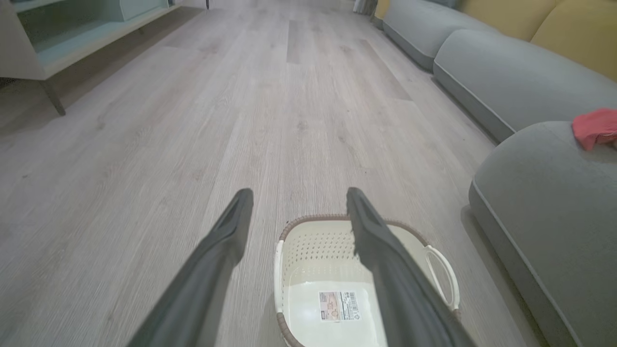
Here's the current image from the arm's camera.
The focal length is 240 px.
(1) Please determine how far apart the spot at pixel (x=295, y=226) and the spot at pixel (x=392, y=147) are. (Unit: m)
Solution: 0.670 metres
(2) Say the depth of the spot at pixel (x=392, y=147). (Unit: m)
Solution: 0.983 metres
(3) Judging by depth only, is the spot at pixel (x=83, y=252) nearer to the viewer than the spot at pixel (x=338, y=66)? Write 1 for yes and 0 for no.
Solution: 1
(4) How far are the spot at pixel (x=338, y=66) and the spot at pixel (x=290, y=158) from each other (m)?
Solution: 1.063 metres
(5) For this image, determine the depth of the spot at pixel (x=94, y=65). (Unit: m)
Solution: 1.110 metres
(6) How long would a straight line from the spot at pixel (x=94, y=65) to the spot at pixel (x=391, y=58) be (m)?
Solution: 2.004 metres
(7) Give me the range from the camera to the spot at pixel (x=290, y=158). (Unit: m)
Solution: 0.835 metres
